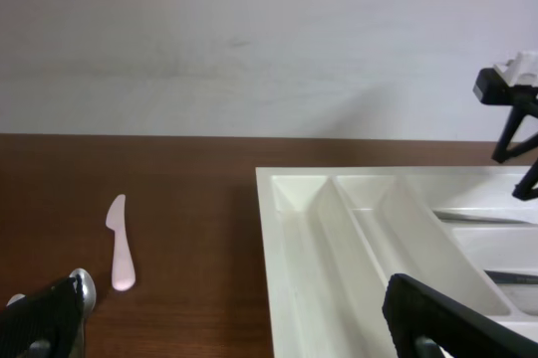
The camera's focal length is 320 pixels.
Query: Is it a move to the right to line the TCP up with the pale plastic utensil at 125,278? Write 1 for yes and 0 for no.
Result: 0
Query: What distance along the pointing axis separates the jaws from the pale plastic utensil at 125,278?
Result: 0.163 m
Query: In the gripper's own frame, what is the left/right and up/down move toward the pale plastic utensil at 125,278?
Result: left 0.104 m and down 0.147 m
